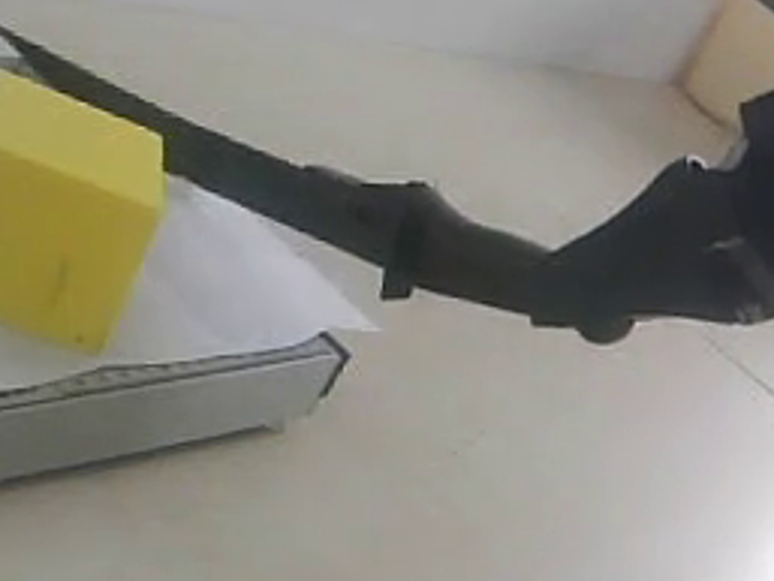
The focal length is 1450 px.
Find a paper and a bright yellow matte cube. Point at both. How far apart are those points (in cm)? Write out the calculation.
Paper: at (221, 287), depth ≈ 56.8 cm
Bright yellow matte cube: at (55, 209), depth ≈ 45.7 cm
Gap across the image ≈ 4.2 cm
Depth gap = 56.8 − 45.7 = 11.1 cm
Straight-line distance = √(gap across the image² + depth gap²) = √(4.2² + 11.1²) = 11.9 cm
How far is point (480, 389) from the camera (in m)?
0.70
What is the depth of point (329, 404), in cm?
62.3
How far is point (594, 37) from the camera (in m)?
1.26
